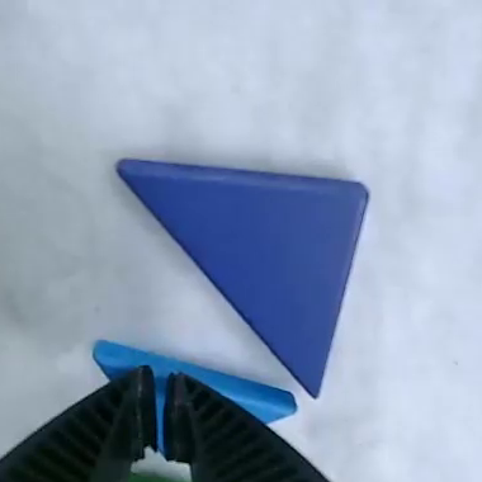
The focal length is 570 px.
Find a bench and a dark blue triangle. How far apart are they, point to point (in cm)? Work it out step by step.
Bench: pixel (397, 76), depth ≈ 9.9 cm
Dark blue triangle: pixel (264, 247), depth ≈ 10.8 cm
Gap across the image ≈ 3.6 cm
Depth gap = 10.8 - 9.9 = 0.9 cm
Straight-line distance = √(gap across the image² + depth gap²) = √(3.6² + 0.9²) = 3.7 cm
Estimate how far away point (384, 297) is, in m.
0.119
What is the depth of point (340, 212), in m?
0.104
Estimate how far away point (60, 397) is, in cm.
13.7
